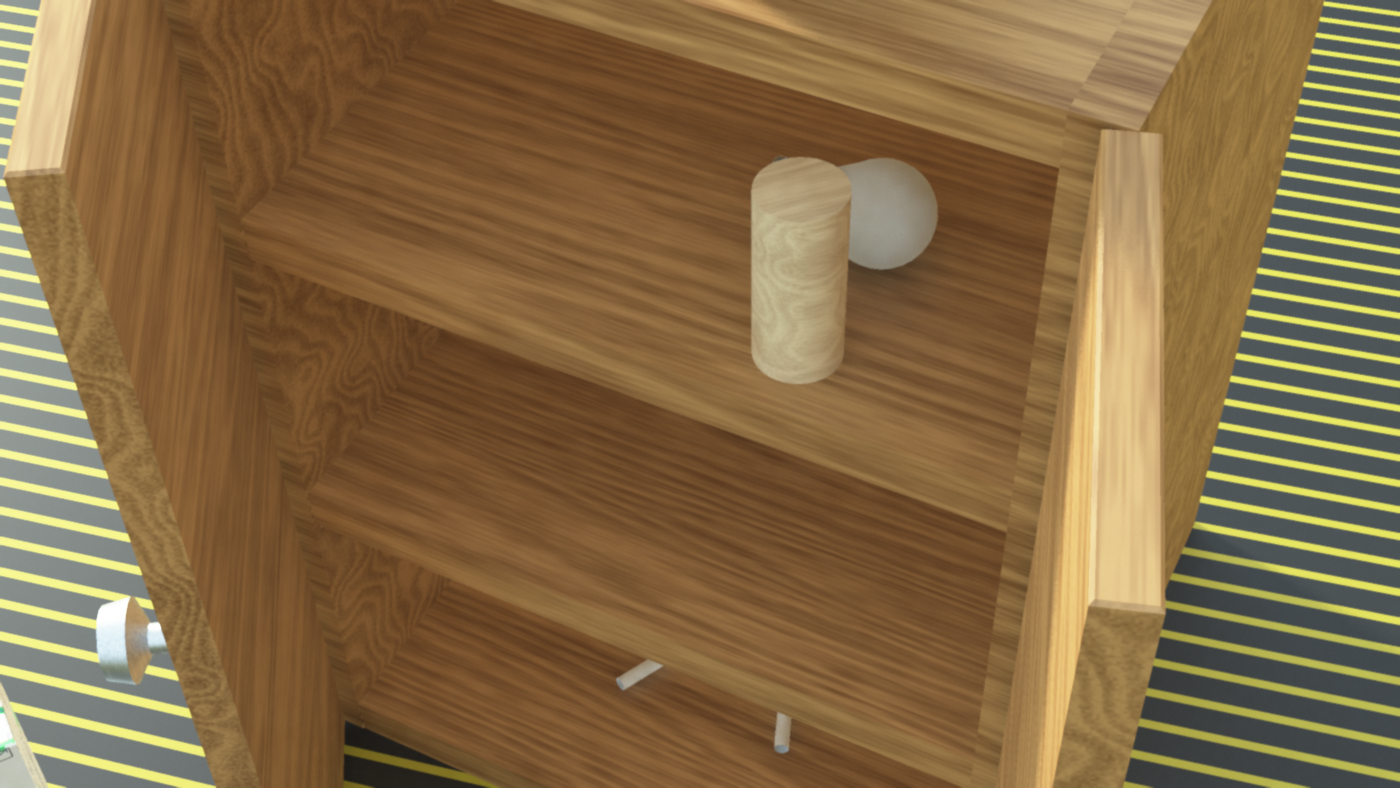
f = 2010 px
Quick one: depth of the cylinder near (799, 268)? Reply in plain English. Along the camera's viewing axis, the cylinder near (799, 268) is 22.2 in out.
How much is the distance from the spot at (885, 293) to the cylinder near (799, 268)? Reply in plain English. The vector from the spot at (885, 293) to the cylinder near (799, 268) has a length of 2.6 in.
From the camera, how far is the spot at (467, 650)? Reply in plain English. The spot at (467, 650) appears at a camera distance of 34.2 in.
